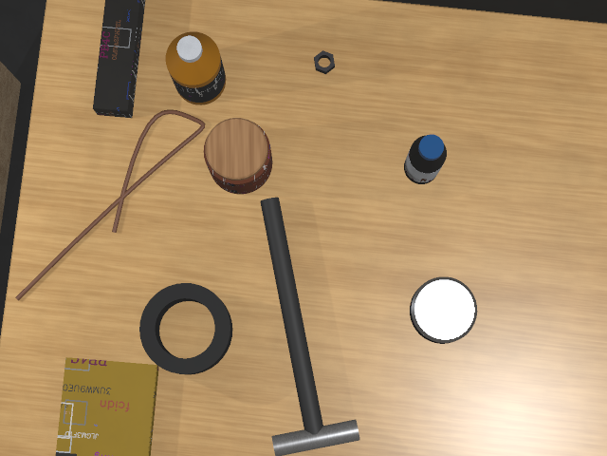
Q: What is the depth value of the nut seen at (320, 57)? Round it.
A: 6 ft
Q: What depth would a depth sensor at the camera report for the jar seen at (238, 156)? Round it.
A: 5 ft
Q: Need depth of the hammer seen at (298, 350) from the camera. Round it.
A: 5 ft
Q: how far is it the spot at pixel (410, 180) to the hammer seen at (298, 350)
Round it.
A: 1 ft
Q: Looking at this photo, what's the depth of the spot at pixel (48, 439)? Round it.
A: 5 ft
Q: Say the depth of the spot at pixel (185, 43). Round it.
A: 5 ft
